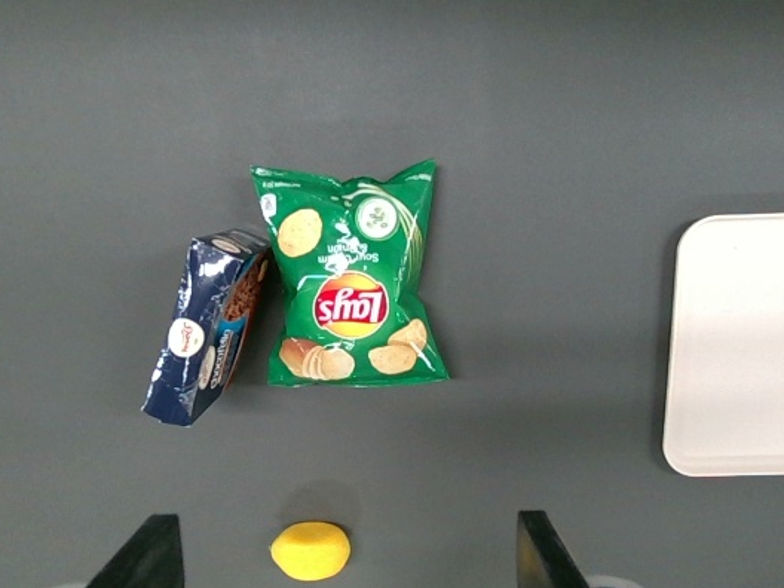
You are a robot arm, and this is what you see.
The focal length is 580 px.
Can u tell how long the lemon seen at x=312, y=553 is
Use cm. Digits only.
8.3
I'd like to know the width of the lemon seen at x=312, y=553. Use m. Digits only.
0.059
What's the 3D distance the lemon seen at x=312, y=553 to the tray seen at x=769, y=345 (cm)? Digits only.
49.1
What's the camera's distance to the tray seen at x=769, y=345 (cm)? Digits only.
55.3
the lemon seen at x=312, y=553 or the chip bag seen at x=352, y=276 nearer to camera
chip bag
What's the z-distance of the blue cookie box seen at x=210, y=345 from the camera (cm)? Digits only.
45.2
